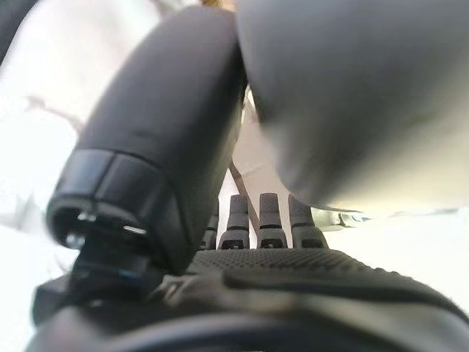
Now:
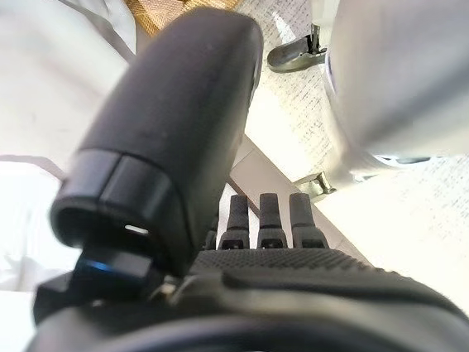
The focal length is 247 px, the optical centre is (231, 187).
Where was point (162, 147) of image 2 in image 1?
on the gripper
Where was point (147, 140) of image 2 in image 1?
on the gripper
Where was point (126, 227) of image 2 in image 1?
on the gripper
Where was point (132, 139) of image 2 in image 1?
on the gripper
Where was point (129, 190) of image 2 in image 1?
on the gripper
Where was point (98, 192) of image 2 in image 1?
on the gripper
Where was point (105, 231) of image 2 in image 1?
on the gripper
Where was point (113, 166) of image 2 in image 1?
on the gripper
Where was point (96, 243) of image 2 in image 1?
on the gripper
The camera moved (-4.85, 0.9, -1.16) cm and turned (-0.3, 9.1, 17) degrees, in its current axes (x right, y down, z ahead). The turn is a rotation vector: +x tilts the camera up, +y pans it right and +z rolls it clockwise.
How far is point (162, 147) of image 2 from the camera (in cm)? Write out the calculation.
Match in image 1: it moves with the camera, so can't triangulate
Estimated depth ≈ 5.4 cm
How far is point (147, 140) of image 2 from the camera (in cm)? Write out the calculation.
Match in image 1: it moves with the camera, so can't triangulate
Estimated depth ≈ 5.3 cm
